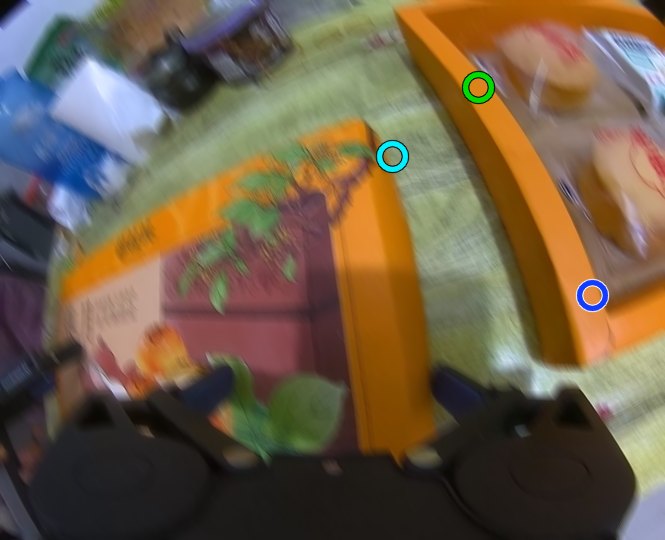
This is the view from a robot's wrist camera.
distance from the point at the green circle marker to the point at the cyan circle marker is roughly 7.9 centimetres
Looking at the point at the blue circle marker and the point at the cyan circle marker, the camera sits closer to the point at the blue circle marker.
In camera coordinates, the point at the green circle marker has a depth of 11.2 centimetres.
